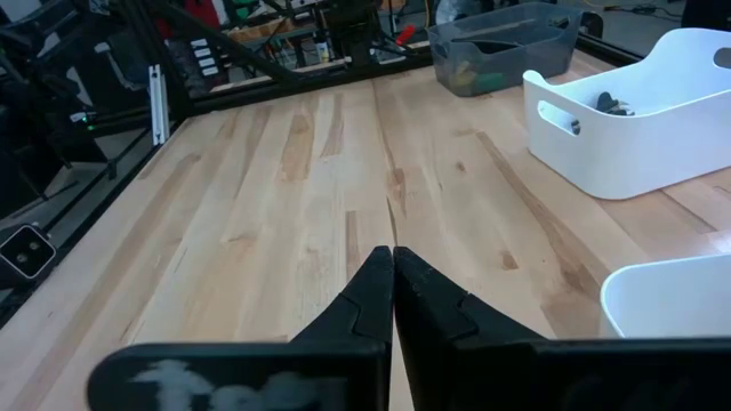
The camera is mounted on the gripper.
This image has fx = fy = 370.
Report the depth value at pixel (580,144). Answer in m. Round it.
0.31 meters
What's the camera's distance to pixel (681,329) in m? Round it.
0.17 meters
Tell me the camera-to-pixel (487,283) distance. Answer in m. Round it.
0.27 meters
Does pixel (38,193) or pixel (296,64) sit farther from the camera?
pixel (38,193)
